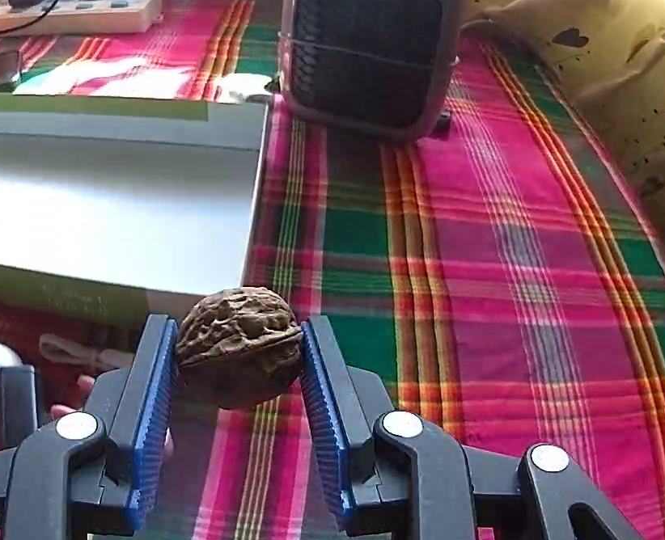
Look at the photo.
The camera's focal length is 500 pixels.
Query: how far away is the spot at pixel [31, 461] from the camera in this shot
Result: about 64 mm
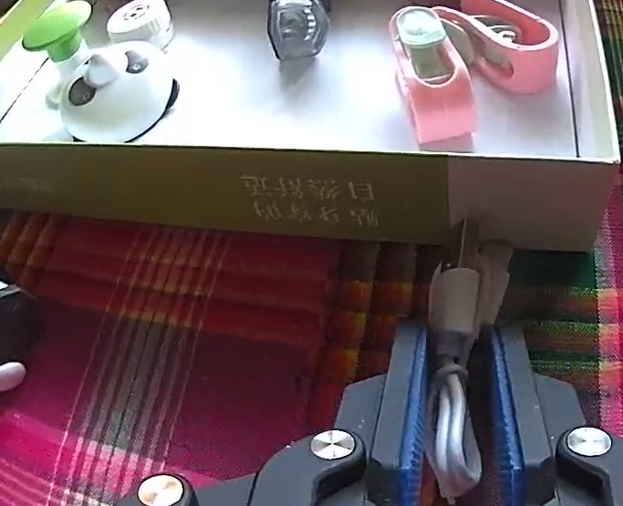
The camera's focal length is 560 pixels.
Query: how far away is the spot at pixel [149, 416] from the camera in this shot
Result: about 137 mm
